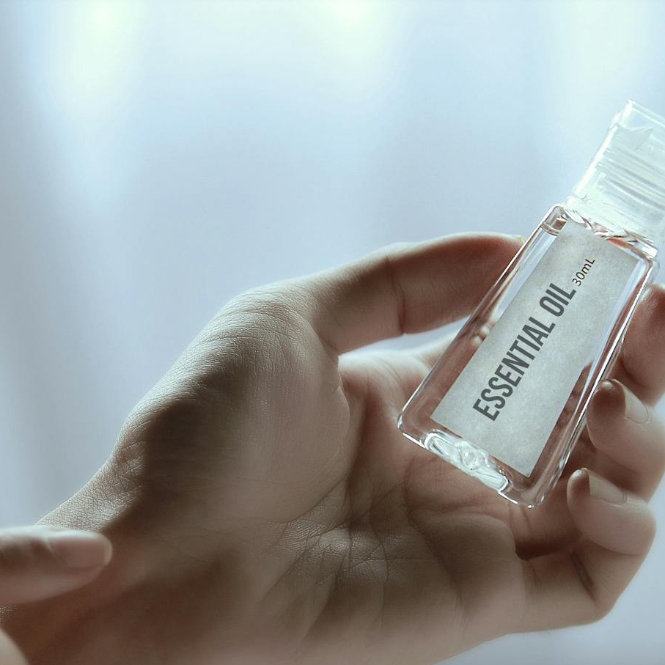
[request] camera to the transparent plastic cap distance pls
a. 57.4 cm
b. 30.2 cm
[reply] b
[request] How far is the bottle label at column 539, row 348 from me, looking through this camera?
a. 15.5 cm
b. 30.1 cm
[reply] b
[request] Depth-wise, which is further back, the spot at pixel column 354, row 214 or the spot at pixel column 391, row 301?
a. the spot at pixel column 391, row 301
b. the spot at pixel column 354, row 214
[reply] b
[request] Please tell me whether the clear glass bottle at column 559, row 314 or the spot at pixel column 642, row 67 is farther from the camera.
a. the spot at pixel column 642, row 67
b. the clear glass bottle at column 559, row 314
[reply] a
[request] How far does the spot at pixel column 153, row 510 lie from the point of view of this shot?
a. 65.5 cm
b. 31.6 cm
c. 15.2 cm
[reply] b
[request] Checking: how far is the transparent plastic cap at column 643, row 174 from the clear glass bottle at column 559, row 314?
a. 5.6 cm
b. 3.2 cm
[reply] b
